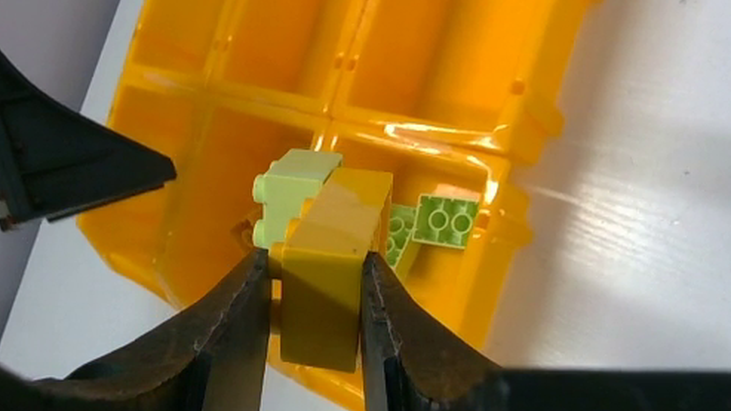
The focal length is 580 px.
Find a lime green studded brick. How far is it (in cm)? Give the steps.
Pixel: (445, 218)
Endpoints: (442, 245), (448, 198)
Span in pixels = √((448 − 442)² + (245 − 198)²) = 47 px
Actual span ≈ 3.0 cm
Depth = focal length × actual span / span in pixels = 580 × 3.0 / 47 = 37.0 cm
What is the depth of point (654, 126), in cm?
33.2
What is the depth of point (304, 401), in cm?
43.7
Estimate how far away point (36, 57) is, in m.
0.67
